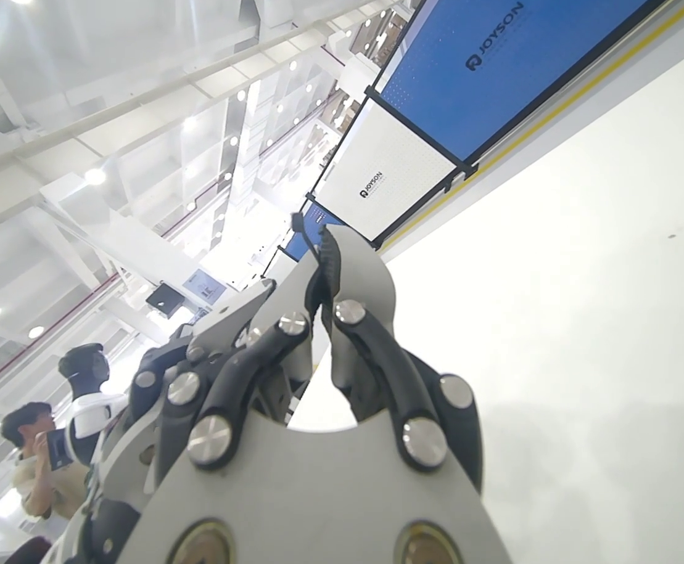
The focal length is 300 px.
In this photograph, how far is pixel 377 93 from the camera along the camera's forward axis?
2.022 meters

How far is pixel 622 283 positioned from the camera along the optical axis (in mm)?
201

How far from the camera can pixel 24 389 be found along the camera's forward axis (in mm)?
7082

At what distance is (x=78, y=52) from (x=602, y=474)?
7344mm

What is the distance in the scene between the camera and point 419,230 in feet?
7.741

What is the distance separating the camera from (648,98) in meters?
0.264

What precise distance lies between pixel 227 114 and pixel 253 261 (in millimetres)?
4108

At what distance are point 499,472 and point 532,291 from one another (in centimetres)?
14.7

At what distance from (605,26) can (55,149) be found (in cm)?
751.7

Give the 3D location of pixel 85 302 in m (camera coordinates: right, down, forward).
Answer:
(-6.893, 0.521, 7.126)

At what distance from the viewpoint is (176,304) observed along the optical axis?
216.63 inches

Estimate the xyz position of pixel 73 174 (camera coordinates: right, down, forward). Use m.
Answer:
(-4.967, -1.990, 4.612)

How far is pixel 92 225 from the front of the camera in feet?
17.098

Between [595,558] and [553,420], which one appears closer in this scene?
[595,558]

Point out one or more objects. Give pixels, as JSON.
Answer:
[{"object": "thin black zip tie", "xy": [298, 223]}]

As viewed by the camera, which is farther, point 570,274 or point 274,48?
point 274,48

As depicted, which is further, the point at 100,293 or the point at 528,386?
the point at 100,293

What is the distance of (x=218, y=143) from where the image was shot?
7148 millimetres
